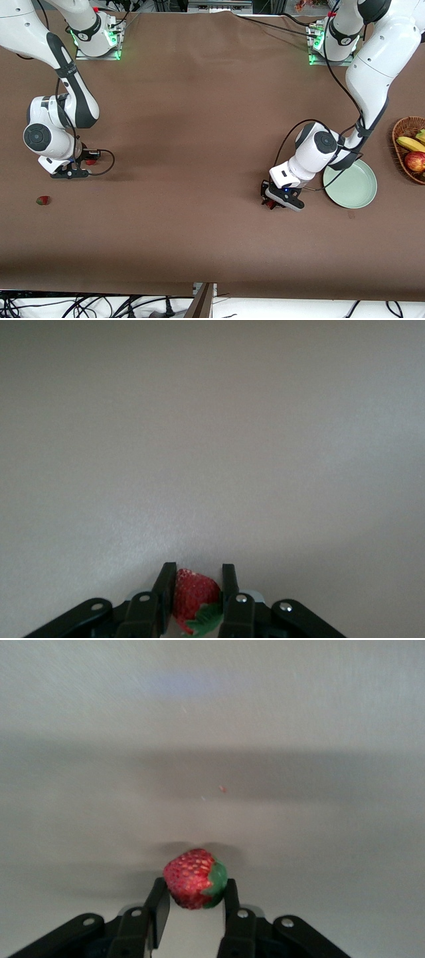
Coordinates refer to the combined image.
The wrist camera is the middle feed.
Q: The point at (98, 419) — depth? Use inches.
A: 7.4
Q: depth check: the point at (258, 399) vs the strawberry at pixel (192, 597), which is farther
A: point at (258, 399)
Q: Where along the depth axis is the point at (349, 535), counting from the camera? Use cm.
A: 18.2
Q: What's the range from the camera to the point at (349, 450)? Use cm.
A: 20.7
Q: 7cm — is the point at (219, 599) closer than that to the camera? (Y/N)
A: N
